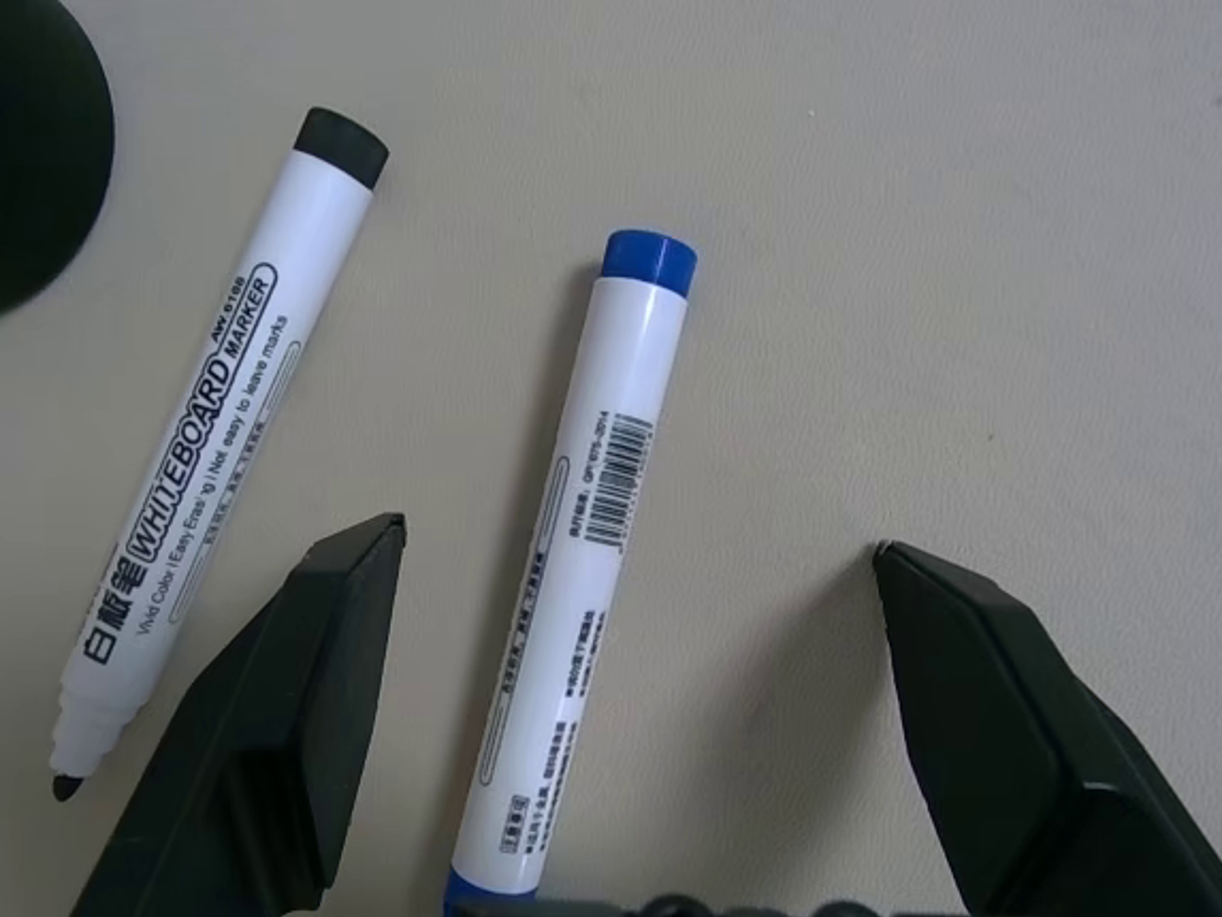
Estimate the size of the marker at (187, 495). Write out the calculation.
Physical span ≈ 12.5 cm
Endpoints: (55, 794), (353, 122)
Span in pixels = √((353 − 55)² + (794 − 122)²) = 735 px
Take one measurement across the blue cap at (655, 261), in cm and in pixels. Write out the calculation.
Physical span ≈ 1.4 cm
Endpoints: (606, 248), (692, 271)
Span in pixels = √((692 − 606)² + (271 − 248)²) = 89 px
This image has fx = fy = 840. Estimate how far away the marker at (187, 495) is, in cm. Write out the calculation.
Distance = focal length × physical span ÷ span in pixels = 840 × 12.5 ÷ 735 = 14.3 cm
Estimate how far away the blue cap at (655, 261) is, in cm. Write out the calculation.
Distance = focal length × physical span ÷ span in pixels = 840 × 1.4 ÷ 89 = 13.2 cm
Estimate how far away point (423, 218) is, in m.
0.14
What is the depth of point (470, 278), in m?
0.14
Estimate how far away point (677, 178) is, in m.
0.14
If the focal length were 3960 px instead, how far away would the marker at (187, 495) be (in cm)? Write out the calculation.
Distance = focal length × physical span ÷ span in pixels = 3960 × 12.5 ÷ 735 = 67.3 cm
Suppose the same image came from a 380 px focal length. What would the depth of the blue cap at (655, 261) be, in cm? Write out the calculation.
Distance = focal length × physical span ÷ span in pixels = 380 × 1.4 ÷ 89 = 6.0 cm
